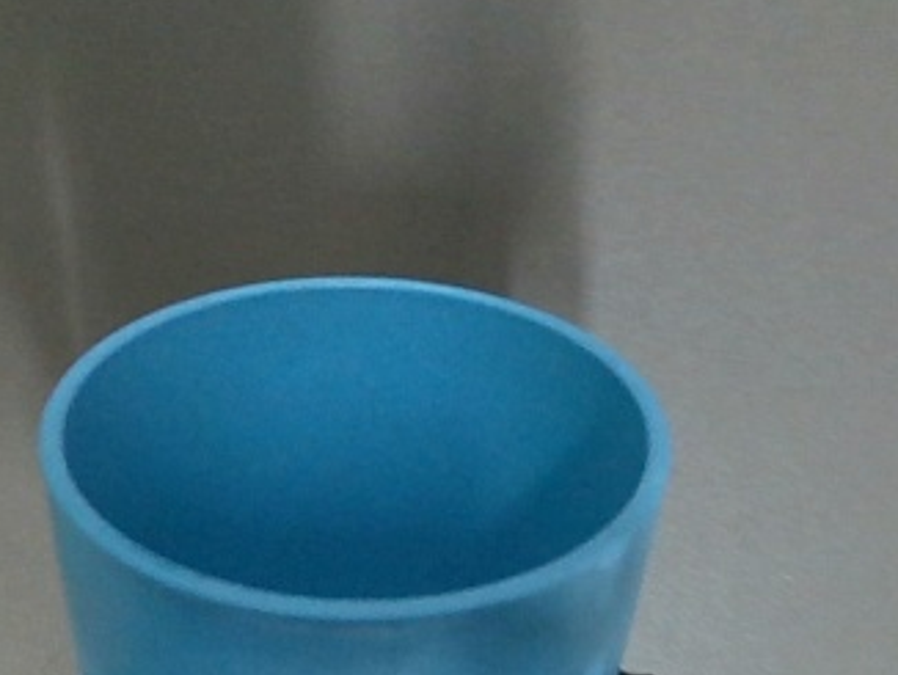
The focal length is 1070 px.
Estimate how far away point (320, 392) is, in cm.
17.1
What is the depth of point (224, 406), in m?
0.17
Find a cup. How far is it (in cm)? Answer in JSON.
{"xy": [353, 505], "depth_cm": 17.8}
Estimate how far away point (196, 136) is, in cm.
18.6
